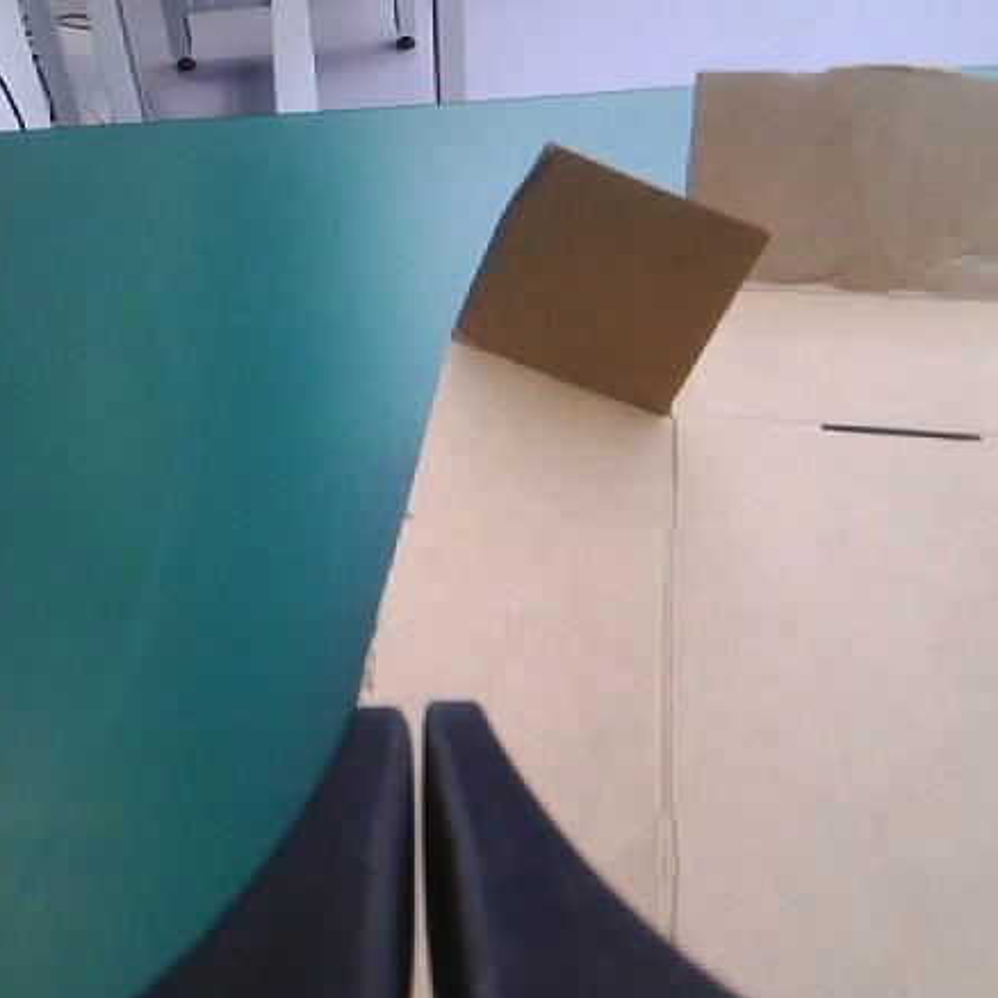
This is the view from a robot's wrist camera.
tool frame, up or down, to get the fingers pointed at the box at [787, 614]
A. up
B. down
B
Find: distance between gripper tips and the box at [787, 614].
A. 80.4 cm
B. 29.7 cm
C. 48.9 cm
B
